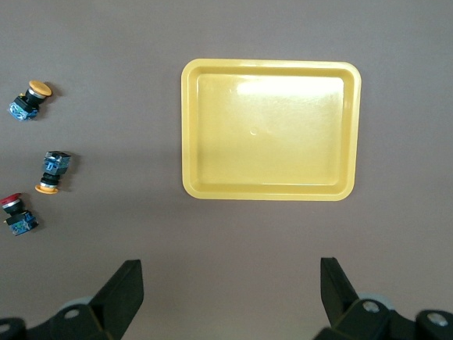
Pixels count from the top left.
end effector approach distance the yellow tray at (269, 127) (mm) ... 441
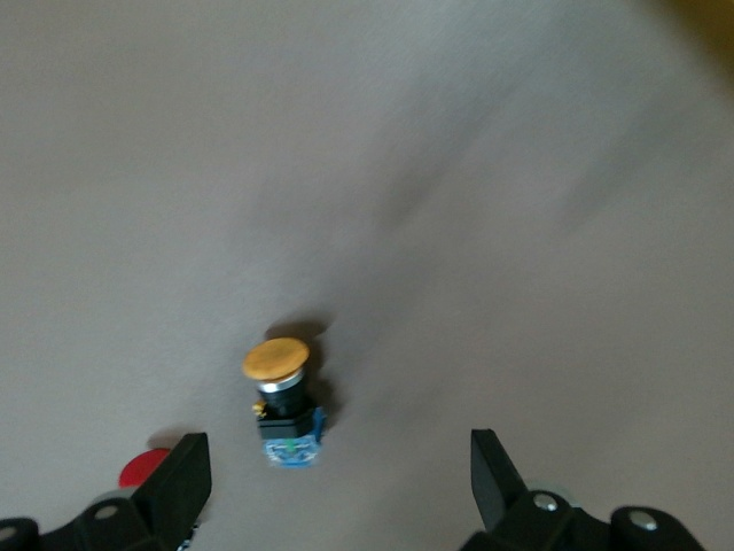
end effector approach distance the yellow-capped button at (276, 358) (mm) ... 93
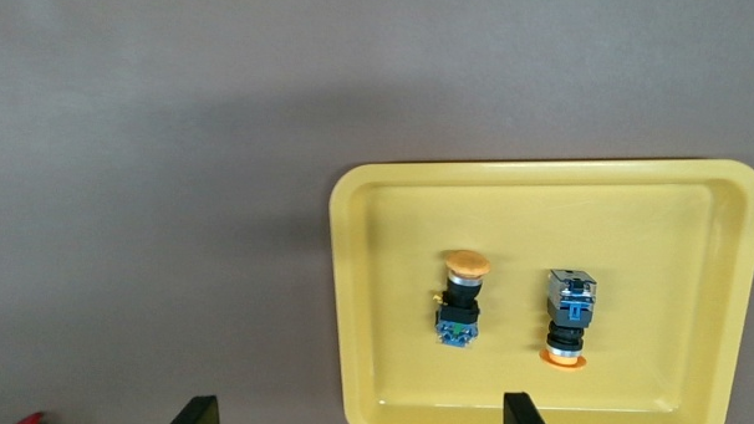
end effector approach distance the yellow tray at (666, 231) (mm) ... 235
